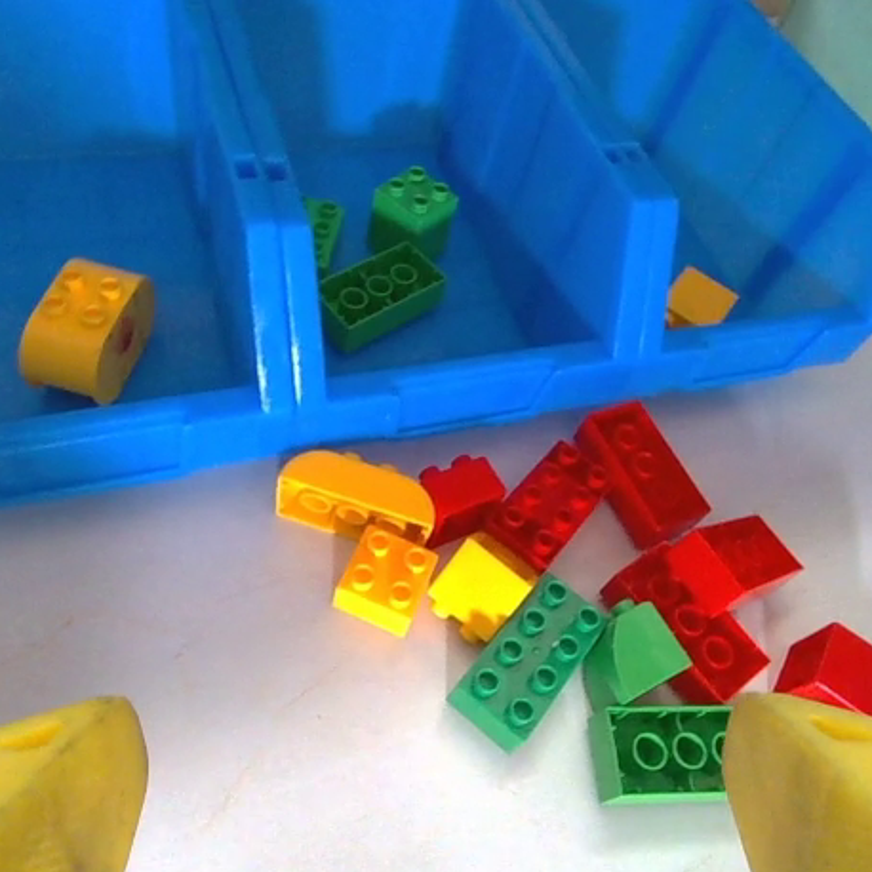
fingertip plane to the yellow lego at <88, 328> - 22.1 centimetres.
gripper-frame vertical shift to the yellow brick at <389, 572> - Down 9.5 centimetres.
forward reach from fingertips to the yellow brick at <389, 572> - 17.4 centimetres.
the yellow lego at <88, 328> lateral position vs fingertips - Left 13.7 centimetres.
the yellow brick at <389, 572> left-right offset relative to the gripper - Left 1.6 centimetres.
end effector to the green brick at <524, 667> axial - 15.2 centimetres.
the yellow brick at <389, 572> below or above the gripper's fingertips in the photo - Above.
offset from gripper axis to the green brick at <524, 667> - Right 3.6 centimetres and down 12.3 centimetres.
